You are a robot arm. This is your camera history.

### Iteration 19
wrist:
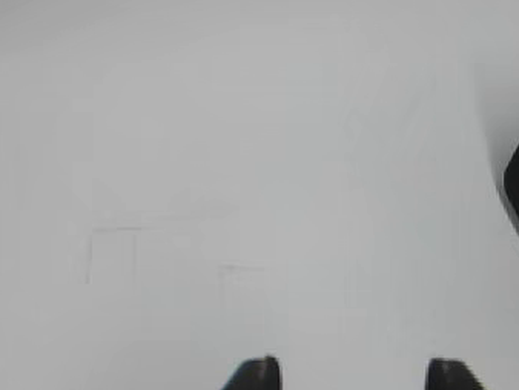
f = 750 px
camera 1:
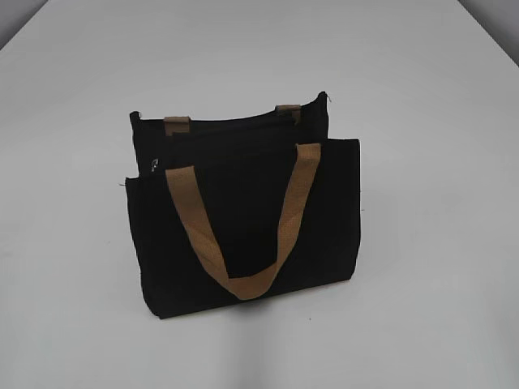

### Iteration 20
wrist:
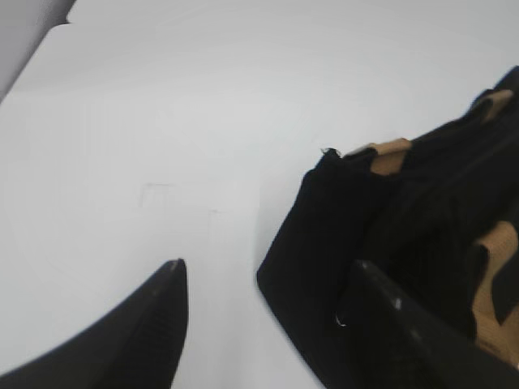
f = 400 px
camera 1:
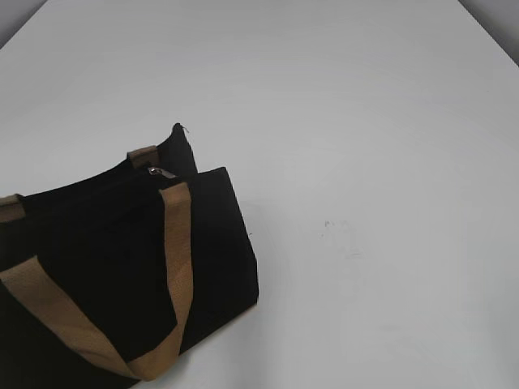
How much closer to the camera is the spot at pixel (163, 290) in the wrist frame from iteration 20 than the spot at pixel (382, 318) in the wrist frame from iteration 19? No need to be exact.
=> 0.25 m
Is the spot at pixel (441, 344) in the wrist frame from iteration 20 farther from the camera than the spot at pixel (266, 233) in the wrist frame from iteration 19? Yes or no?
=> No
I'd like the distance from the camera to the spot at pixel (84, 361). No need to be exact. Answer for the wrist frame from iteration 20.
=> Approximately 0.07 m
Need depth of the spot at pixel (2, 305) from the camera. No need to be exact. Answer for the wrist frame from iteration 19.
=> Approximately 0.38 m
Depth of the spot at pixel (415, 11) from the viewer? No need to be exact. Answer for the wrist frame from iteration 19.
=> Approximately 0.50 m
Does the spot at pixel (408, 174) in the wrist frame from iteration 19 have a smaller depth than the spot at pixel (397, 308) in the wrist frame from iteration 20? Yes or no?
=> No
